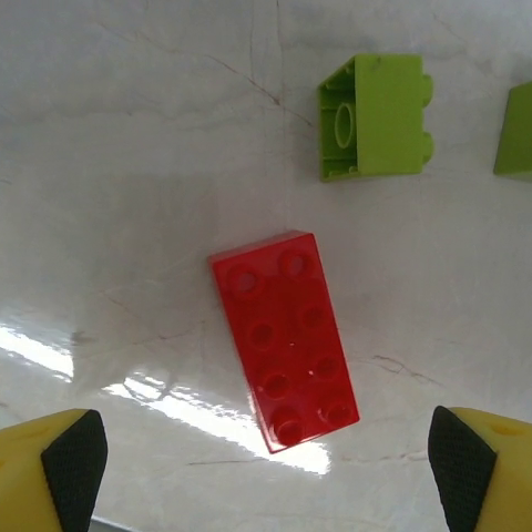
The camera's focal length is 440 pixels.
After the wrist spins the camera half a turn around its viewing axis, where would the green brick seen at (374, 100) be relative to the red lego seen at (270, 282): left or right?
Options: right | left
left
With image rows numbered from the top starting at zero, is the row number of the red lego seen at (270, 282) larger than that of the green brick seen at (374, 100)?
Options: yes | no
yes
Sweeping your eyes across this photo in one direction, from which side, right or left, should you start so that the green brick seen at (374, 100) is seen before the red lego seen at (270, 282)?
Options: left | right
right
